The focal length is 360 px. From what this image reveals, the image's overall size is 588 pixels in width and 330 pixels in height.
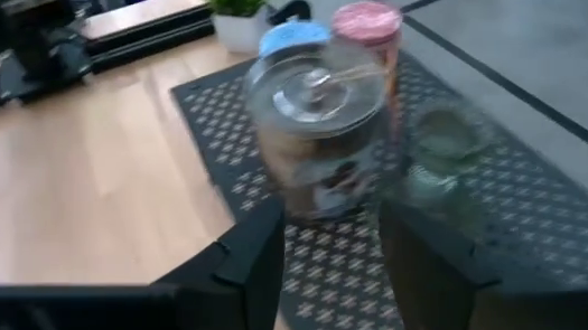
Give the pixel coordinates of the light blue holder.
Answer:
(292, 36)

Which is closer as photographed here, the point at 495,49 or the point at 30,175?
the point at 30,175

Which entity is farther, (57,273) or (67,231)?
(67,231)

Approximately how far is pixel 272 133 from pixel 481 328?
0.137 metres

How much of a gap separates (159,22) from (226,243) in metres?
0.649

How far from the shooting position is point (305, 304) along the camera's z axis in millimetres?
210

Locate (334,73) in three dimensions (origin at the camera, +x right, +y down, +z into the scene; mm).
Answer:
(22, -51, 199)

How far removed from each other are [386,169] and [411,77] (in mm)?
108

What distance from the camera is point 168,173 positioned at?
17.54 inches

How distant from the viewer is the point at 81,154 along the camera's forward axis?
0.473 metres

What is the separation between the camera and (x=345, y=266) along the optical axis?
0.222m

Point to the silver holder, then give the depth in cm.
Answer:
(317, 119), 17.9 cm

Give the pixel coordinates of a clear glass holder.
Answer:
(441,142)

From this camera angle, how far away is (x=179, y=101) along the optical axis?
32.3cm

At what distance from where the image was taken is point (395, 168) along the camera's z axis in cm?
26.4

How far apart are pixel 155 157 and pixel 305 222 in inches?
11.51

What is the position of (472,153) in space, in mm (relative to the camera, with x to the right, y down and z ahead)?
(84, -5, 169)

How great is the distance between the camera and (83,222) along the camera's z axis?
41.2 cm

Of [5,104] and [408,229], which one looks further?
[5,104]

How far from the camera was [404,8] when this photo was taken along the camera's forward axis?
7.028ft
